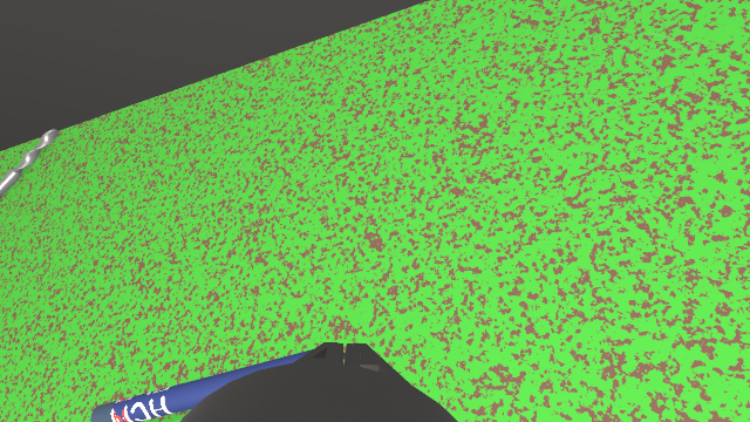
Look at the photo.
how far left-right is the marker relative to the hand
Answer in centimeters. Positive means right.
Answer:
-7.2
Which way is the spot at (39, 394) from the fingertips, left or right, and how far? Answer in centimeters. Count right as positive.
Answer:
-16.4
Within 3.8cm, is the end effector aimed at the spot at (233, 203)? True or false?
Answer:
false
